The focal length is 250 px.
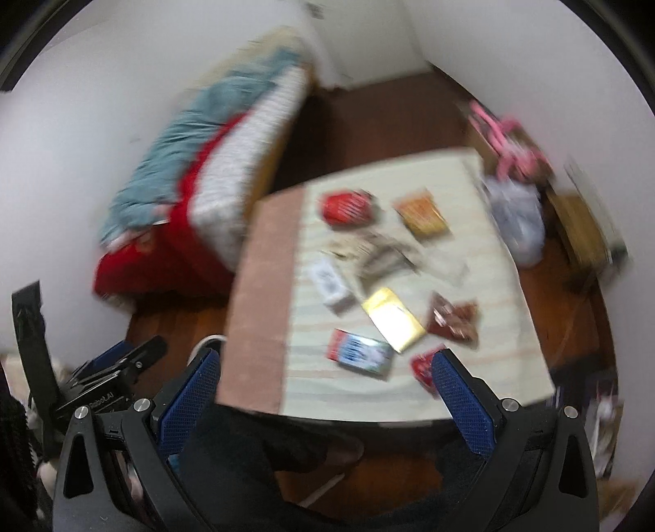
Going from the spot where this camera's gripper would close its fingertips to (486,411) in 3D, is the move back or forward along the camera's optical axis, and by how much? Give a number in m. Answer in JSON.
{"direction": "back", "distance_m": 0.066}

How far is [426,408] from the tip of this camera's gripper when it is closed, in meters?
0.261

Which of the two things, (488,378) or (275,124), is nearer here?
(488,378)

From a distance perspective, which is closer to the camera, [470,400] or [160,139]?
[470,400]

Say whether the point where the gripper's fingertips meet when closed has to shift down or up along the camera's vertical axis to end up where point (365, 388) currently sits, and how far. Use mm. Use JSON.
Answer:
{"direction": "down", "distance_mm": 128}

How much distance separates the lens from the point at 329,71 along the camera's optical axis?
71.12 inches

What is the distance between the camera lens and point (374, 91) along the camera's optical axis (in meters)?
1.694

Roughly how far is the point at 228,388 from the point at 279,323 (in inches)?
6.80

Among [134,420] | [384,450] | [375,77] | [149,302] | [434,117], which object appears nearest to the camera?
[134,420]

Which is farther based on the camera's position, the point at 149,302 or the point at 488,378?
the point at 149,302

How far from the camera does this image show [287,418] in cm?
38.1

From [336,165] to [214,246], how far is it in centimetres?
86.0

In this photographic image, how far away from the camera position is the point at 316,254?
50.6cm

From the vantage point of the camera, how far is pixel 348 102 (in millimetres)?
1743

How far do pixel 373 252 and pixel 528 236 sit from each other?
66.4cm

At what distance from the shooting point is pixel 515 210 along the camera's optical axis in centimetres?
67.1

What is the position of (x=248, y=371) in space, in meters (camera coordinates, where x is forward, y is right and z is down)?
(0.445, -0.148, 0.177)

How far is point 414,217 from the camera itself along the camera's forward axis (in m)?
0.426

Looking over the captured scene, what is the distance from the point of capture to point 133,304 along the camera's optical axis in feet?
4.968

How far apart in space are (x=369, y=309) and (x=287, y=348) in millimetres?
161

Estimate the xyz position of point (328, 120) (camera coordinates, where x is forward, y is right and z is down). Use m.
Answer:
(1.681, 0.019, -1.219)

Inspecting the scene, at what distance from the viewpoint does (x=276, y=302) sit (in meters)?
0.491

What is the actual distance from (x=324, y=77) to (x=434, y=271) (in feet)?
8.041

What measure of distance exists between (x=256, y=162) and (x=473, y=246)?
75.8cm

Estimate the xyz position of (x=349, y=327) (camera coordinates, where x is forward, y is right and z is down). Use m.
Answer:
(0.405, 0.039, 0.080)

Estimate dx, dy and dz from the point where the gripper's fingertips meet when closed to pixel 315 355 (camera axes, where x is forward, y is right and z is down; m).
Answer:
(0.277, -0.019, 0.092)

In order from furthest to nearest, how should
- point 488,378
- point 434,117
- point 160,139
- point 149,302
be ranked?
1. point 149,302
2. point 434,117
3. point 160,139
4. point 488,378
